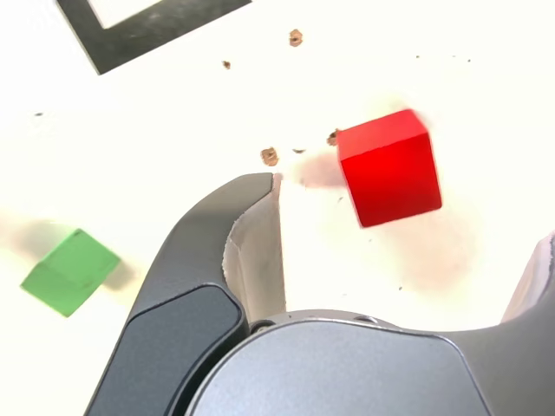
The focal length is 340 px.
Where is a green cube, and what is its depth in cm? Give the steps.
Location: (75, 268)
Endpoints: (48, 253), (92, 291)
Size in pixels = sqrt((92 - 48)^2 + (291 - 253)^2) = 58 px
True size: about 3.9 cm
Distance = focal length * true size / size in pixels = 340 * 3.9 / 58 = 22.9 cm
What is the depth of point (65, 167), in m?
0.228
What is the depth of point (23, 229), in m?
0.263
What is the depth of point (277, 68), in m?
0.177
